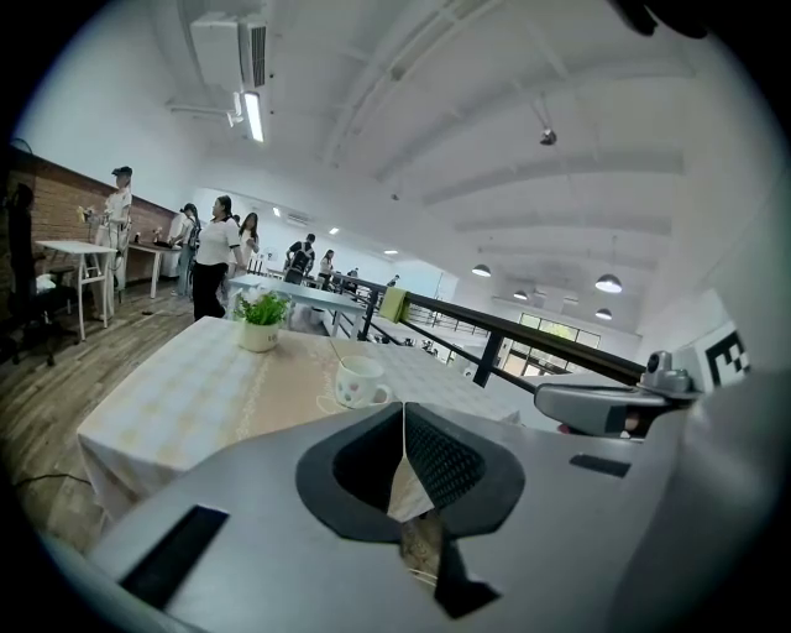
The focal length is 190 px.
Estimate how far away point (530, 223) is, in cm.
244.9
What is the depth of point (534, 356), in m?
3.724
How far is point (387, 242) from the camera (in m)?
3.247
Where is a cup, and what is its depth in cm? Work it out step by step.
Location: (359, 378)
Opposite edges: (336, 382), (381, 382)
Span in the image = 381 - 336 = 45 px
Real span: about 6.7 cm
Distance from the camera = focal length * real span / span in the image = 190 * 6.7 / 45 = 28.3 cm
